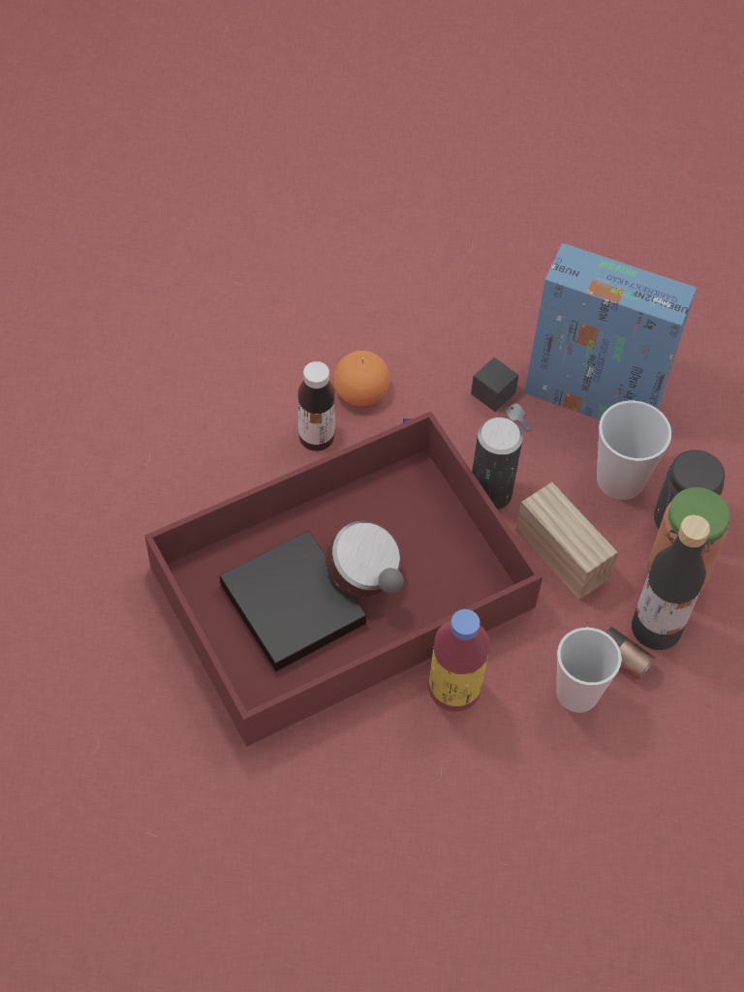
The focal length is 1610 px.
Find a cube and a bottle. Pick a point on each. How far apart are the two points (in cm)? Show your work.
Cube: pixel (494, 384), depth ≈ 202.8 cm
Bottle: pixel (458, 662), depth ≈ 173.5 cm
Offset in the image plane ≈ 32.5 cm
Depth offset = 202.8 - 173.5 = 29.3 cm
Distance = sqrt(offset in the image plane^2 + depth offset^2) = sqrt(32.5^2 + 29.3^2) = 43.8 cm
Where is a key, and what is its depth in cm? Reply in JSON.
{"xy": [516, 415], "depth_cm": 205.1}
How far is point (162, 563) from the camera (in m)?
1.841
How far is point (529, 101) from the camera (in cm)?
234.8
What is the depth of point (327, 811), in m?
1.769
